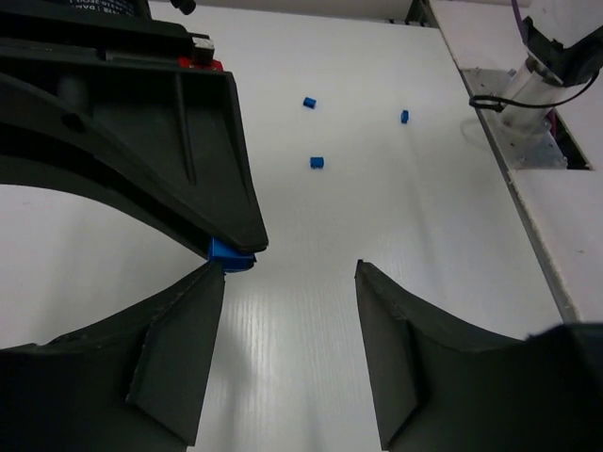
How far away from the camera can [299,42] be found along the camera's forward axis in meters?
0.57

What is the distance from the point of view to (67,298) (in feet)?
1.08

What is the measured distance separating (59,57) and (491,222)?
43.7 cm

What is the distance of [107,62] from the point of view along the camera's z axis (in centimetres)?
13.8

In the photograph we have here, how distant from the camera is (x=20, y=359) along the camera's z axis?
0.04 metres

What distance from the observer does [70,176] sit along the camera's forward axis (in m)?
0.15

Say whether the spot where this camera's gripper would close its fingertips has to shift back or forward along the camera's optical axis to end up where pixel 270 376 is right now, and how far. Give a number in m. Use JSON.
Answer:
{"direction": "forward", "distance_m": 0.168}

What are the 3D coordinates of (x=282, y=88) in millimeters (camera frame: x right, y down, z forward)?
(-32, -191, 510)

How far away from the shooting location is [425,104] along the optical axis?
20.86 inches

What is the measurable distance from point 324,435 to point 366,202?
0.24m

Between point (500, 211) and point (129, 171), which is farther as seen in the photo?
point (500, 211)

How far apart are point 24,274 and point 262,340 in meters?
0.23

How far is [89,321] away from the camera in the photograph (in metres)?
0.32

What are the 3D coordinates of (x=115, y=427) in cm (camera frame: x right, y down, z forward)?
(-3.6, 3.8, 6.9)

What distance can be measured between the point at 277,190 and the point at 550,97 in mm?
366

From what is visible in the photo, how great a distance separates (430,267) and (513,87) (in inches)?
11.39

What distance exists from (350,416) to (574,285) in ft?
0.94

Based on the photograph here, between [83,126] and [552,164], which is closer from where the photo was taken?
[83,126]

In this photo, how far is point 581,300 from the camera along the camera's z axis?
0.39 meters

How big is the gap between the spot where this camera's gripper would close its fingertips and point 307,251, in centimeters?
23.5

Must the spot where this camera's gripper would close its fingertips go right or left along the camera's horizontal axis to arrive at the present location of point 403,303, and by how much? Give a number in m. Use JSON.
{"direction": "right", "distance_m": 0.033}

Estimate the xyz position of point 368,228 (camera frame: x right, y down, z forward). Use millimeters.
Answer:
(70, 2, 409)

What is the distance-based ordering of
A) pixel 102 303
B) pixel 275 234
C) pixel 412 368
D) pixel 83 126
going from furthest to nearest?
1. pixel 275 234
2. pixel 102 303
3. pixel 83 126
4. pixel 412 368

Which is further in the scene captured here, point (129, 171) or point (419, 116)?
point (419, 116)

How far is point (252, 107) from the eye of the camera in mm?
483

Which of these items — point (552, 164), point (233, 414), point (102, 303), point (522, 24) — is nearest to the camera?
point (233, 414)

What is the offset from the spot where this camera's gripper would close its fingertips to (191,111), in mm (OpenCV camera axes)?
(-42, -68, 9)
